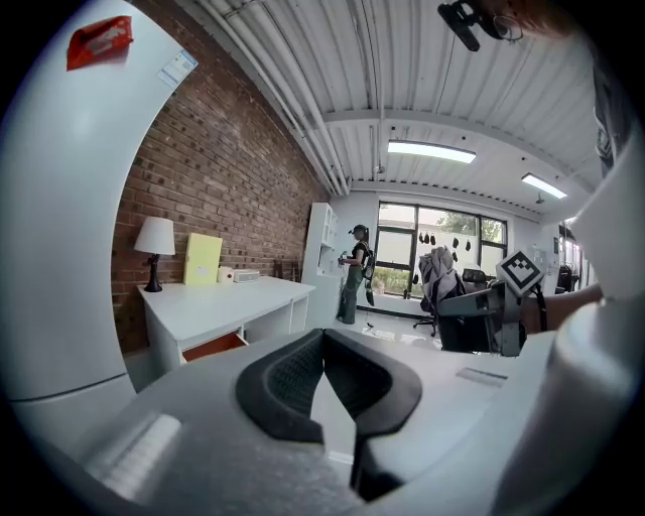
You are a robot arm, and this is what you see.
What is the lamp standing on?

A white desk

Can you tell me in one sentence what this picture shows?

A fisheye view past dark gripper jaws shows a bright room with a brick wall, a white desk with a lamp on it, and a person standing in the background near large windows.

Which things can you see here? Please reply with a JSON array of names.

["white desk", "table lamp", "yellow board", "brick wall", "person", "windows", "ceiling lights", "office chair", "black and white patterned marker", "gripper jaws"]

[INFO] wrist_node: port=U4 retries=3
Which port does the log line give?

The log line gives the port as U4.

For this image, determine the depth of the surface at (213,325). (Unit: cm) Use a full sentence.

The surface at (213,325) appears at a camera distance of 44 cm.

